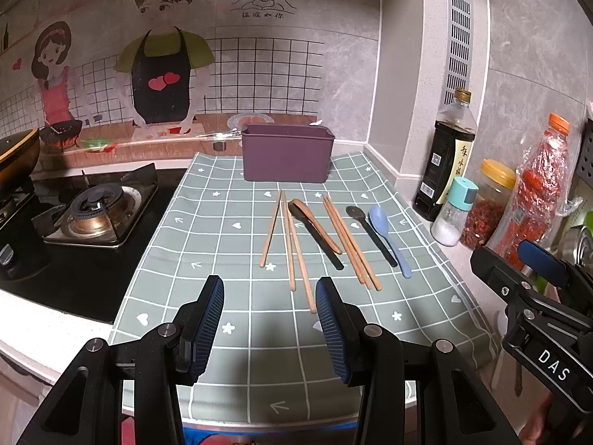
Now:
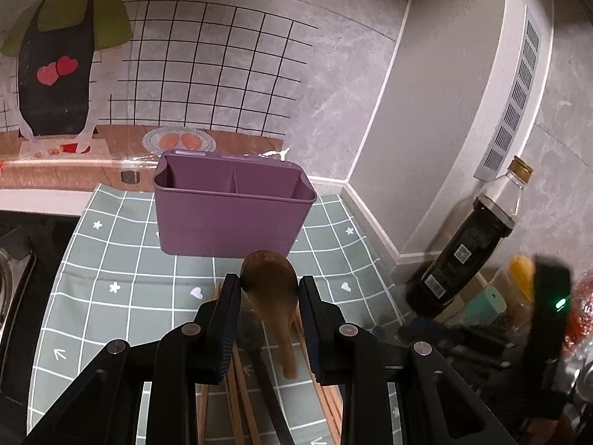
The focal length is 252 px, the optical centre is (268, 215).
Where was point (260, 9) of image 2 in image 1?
[287, 37]
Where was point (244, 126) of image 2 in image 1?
[290, 109]
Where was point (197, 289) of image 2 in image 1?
[268, 193]
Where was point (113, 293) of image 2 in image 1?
[215, 196]
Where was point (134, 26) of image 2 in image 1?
[214, 54]
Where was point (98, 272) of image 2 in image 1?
[204, 189]
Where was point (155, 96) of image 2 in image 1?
[233, 95]
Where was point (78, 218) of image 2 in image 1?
[185, 168]
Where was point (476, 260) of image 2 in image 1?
[446, 160]
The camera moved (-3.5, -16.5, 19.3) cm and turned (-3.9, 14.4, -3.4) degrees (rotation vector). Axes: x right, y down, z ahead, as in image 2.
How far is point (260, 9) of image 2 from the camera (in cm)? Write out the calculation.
In image 1: (287, 37)
Lens distortion: too large to triangulate
Depth ≈ 25.6 cm
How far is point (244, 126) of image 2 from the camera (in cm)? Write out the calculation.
In image 1: (290, 109)
Lens distortion: too large to triangulate
Depth ≈ 37.0 cm
